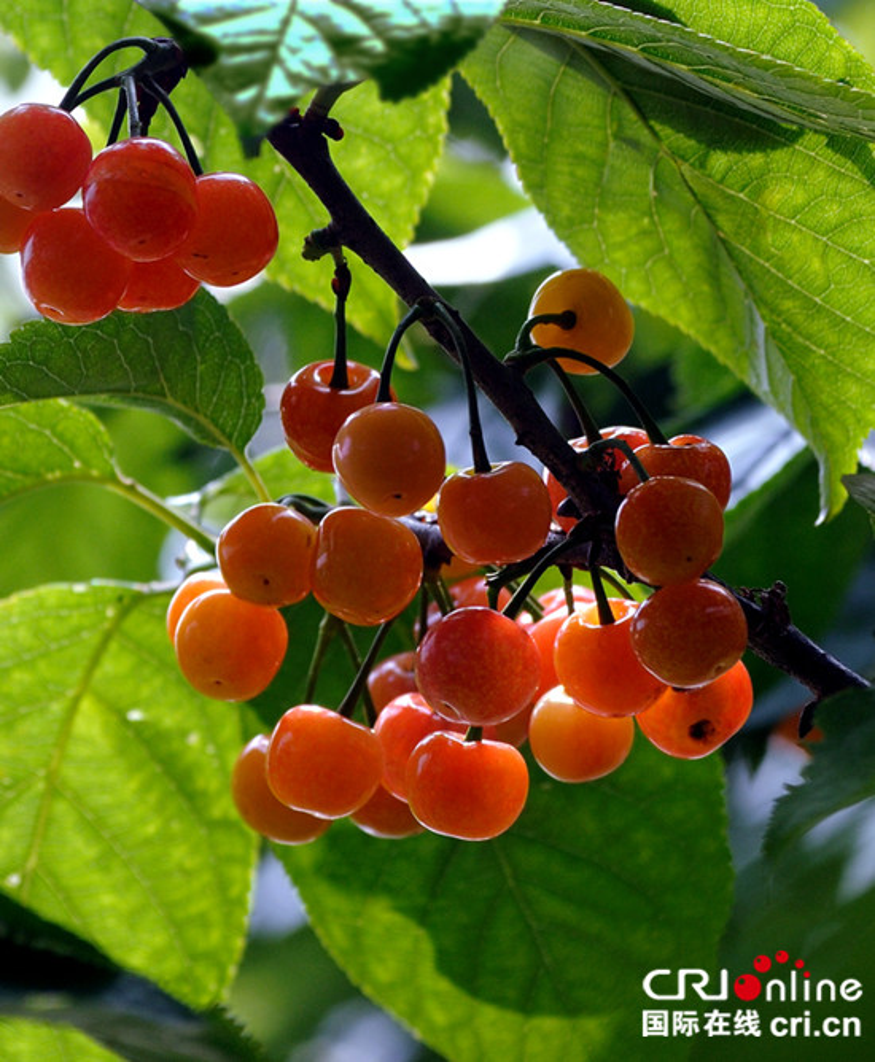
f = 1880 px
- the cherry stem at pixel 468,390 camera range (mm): 260
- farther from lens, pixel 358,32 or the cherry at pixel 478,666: cherry at pixel 478,666
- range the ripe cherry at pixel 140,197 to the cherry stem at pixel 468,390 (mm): 52
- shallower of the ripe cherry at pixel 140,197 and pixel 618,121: ripe cherry at pixel 140,197
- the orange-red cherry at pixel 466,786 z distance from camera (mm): 274
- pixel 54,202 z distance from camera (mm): 266
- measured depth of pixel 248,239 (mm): 266
